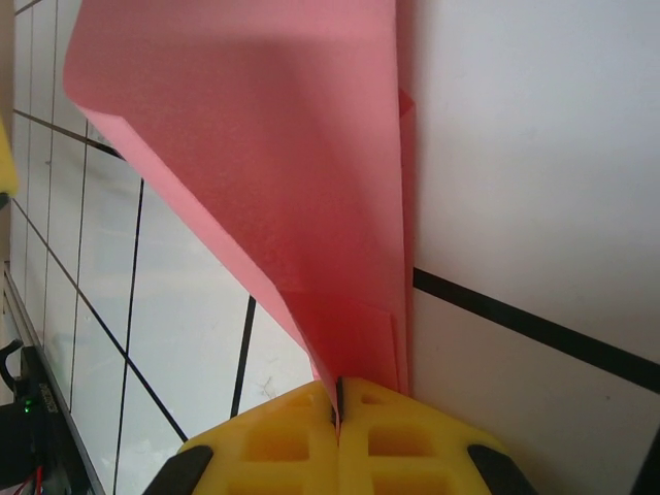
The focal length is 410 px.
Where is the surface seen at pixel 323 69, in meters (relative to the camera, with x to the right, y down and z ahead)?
(-0.001, -0.038, 0.084)

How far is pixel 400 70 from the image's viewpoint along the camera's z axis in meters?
0.086

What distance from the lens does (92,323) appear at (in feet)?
0.843

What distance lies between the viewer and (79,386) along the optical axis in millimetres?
281

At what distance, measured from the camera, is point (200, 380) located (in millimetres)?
153

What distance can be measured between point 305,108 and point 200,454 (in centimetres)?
6.7

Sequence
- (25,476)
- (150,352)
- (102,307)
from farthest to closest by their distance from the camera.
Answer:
(25,476), (102,307), (150,352)

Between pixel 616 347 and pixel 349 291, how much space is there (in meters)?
0.047

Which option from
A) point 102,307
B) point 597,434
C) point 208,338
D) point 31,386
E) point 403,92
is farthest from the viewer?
point 31,386

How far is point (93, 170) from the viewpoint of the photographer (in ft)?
0.811

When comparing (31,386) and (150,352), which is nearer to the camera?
(150,352)

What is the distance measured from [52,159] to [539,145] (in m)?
0.373

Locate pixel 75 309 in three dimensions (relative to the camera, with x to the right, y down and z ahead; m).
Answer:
(-0.180, 0.041, 0.286)

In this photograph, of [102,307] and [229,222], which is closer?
[229,222]

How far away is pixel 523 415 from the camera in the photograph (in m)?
0.070

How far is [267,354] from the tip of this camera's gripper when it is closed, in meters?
0.036

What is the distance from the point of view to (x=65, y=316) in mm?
309

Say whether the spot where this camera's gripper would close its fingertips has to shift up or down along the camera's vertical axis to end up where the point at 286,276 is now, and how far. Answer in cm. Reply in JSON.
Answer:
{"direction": "up", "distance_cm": 2.9}

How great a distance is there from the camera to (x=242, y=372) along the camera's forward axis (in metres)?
0.133

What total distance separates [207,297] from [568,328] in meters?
0.117

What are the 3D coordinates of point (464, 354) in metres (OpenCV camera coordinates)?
(0.026, 0.019, 0.077)

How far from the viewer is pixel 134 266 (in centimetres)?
20.1

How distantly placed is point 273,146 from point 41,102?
0.375 metres

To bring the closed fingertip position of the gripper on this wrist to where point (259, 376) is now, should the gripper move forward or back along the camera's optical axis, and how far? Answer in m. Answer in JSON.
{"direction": "forward", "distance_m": 0.033}

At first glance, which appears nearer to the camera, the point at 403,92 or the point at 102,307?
the point at 403,92

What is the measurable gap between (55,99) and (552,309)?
0.378m

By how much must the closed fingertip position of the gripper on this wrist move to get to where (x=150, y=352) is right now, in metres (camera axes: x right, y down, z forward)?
(-0.086, 0.012, 0.095)
